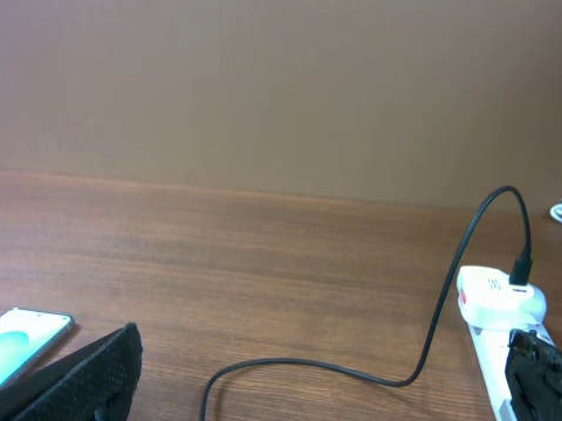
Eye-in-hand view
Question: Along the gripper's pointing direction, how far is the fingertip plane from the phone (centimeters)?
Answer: 16.2

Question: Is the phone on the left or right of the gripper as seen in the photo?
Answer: left

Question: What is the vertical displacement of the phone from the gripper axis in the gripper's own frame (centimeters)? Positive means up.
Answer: -16.4

